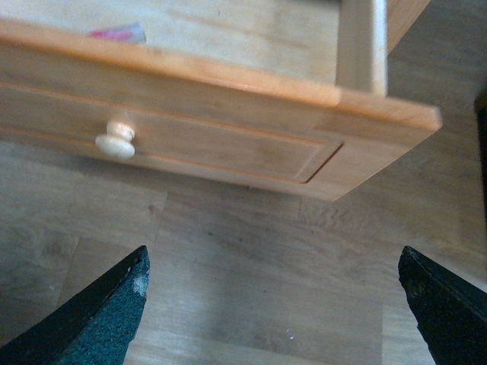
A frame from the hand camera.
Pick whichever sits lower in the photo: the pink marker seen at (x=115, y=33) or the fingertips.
the fingertips

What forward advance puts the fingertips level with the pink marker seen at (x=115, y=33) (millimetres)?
226

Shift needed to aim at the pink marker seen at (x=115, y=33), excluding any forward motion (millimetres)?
124 to the left, 54 up

